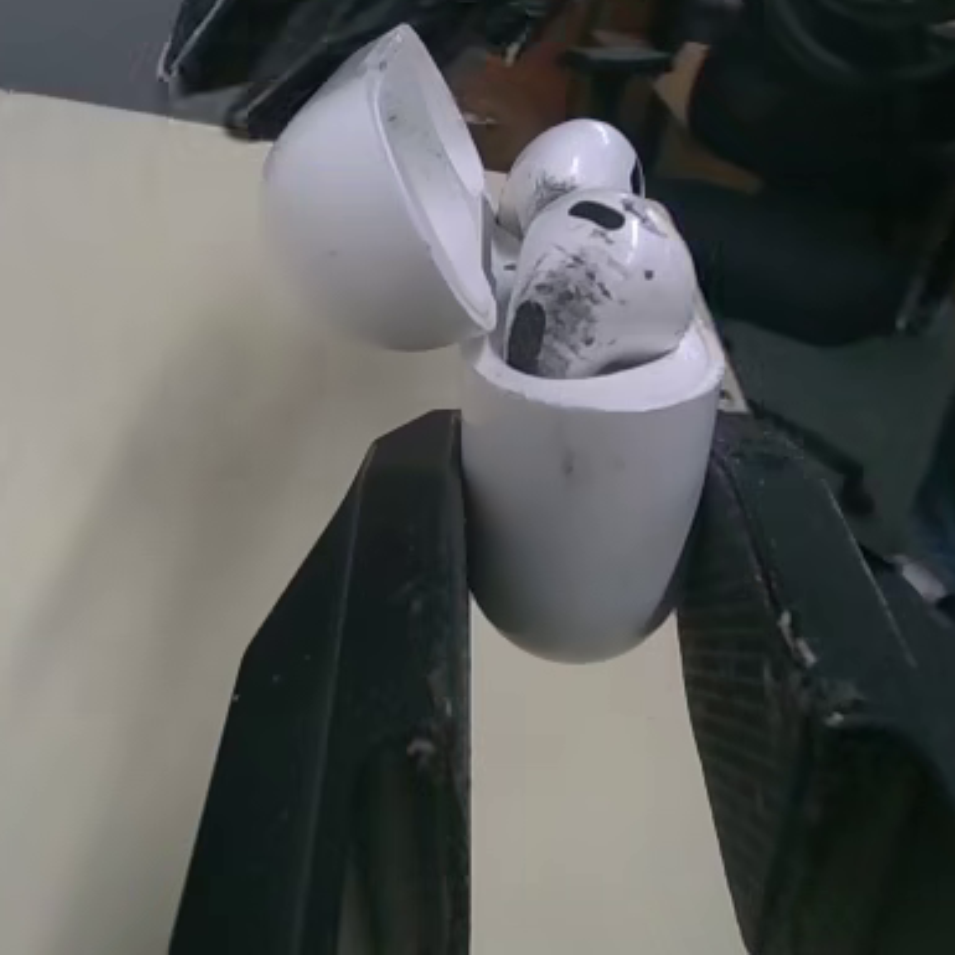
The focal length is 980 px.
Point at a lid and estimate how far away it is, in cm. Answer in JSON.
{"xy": [375, 187], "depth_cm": 7.3}
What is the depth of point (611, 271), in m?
0.072
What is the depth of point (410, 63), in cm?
8.7
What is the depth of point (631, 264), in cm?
7.3
